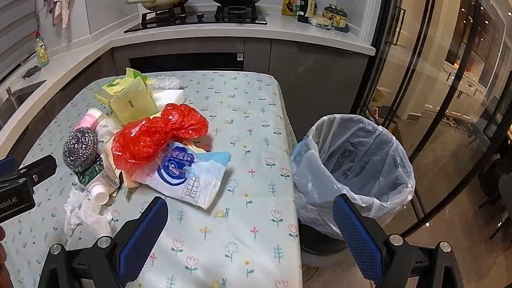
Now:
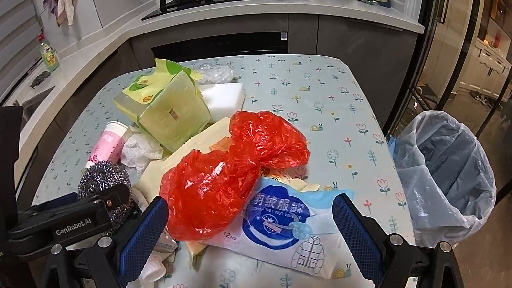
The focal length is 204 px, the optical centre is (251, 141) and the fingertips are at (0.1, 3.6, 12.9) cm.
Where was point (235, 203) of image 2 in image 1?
[150, 146]
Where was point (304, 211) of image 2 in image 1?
[191, 159]
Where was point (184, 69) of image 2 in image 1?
[142, 76]
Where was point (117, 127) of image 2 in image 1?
[94, 111]
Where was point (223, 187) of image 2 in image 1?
[144, 134]
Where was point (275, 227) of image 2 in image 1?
[175, 171]
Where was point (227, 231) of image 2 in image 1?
[148, 171]
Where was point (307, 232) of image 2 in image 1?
[192, 173]
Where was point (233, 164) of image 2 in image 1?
[151, 124]
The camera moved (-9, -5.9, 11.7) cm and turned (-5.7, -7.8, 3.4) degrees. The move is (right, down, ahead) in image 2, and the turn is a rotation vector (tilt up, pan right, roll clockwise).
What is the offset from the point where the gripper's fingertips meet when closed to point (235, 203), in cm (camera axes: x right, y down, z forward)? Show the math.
Same point in image 1: (150, 146)
Lens distortion: small
Without the rotation = (150, 146) rotated by (5.7, 7.8, -3.4) degrees = (182, 131)
Parallax in y = 131 - 203 = -72 px
Pixels from centre = 131 - 141 = -10 px
Depth = (focal length * move down - pixels from centre * move ahead) / parallax = (204 * (-5.9) - (-10) * 11.7) / (-72) = (-1203.6 - (-117)) / (-72) = -1086.6 / (-72) = 15.1 cm
Right of the camera: about -1.3 cm
Down from the camera: about 4.7 cm
From the fingertips = (right, down, depth) - fingertips = (-1.3, 4.7, 15.1) - (0.1, 3.6, 12.9) = (-1.4, 1.1, 2.2) cm
Would closing now pinch that exact spot? no
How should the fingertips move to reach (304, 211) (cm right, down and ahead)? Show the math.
Same point in image 1: (191, 159)
Lens distortion: too large to triangulate
Depth: about 16.5 cm
Right of the camera: about 4.6 cm
Down from the camera: about 6.0 cm
From the fingertips = (right, down, depth) - fingertips = (4.6, 6.0, 16.5) - (0.1, 3.6, 12.9) = (4.5, 2.4, 3.6) cm
Would closing now pinch that exact spot? no
